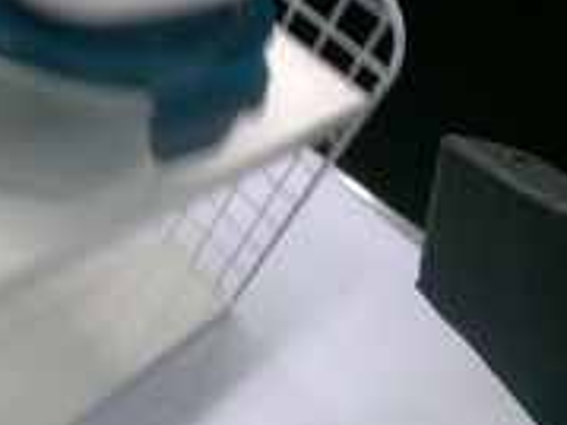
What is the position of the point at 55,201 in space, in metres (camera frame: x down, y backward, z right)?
(-0.004, -0.230, -0.079)

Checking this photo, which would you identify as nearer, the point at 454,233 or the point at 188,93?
the point at 454,233

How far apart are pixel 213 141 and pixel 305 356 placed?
327 millimetres

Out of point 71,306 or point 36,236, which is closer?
point 36,236

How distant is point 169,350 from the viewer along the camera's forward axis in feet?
1.46

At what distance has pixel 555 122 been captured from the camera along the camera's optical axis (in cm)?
74.8

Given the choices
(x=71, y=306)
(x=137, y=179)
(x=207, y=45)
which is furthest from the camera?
(x=71, y=306)

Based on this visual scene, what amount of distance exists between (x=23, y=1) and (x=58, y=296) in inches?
11.36

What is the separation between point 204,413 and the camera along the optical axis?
17.41 inches

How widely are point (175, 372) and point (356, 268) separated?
0.22 m

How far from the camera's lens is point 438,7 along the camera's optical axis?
2.502 feet

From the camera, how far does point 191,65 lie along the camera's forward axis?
7.91 inches

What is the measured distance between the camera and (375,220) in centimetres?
68.4

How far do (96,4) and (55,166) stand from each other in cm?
7.1

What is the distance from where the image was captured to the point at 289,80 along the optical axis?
36.0 cm

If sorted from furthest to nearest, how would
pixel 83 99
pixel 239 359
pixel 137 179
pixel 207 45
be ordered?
pixel 239 359 → pixel 137 179 → pixel 207 45 → pixel 83 99

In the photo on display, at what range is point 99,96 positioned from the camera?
0.601 feet

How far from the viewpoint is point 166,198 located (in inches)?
10.23

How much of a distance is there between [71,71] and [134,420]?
0.953ft

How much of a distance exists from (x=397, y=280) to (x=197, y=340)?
22.2 centimetres

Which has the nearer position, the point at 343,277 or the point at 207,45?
the point at 207,45

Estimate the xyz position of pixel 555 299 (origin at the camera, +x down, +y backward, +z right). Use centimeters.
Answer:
(1.0, -9.1, 3.2)

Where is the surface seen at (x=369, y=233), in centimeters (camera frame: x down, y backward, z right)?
(1.9, -66.5, 7.5)
